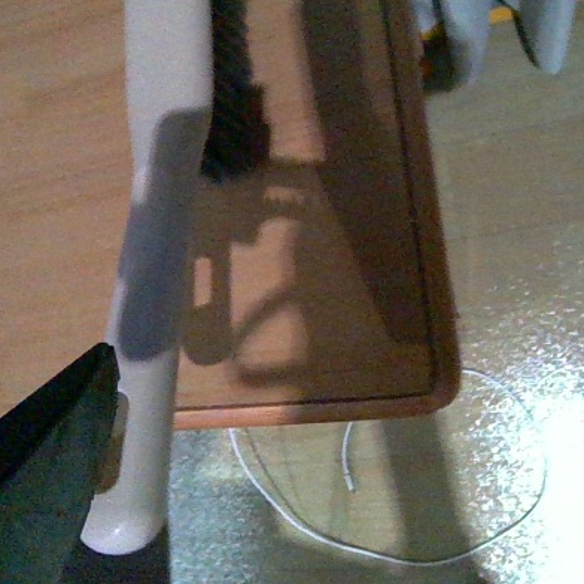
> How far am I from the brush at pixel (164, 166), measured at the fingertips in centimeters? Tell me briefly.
Right now, the brush at pixel (164, 166) is 13.7 cm from the gripper tips.
